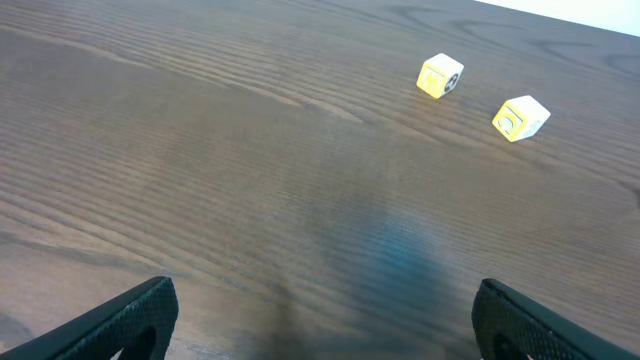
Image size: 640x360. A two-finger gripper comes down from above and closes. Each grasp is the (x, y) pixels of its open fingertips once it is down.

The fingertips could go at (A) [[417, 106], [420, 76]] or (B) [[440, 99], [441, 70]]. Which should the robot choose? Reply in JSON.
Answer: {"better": "B", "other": "finger_hits_object"}

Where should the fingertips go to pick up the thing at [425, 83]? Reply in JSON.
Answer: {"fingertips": [[411, 75], [462, 91]]}

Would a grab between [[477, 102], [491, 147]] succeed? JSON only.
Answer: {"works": false, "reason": "slips"}

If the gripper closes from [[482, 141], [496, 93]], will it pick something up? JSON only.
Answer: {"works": false, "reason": "slips"}

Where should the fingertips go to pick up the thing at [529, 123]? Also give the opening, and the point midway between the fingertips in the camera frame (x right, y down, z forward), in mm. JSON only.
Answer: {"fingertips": [[490, 108], [542, 142]], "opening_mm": 58, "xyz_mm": [189, -55, 317]}

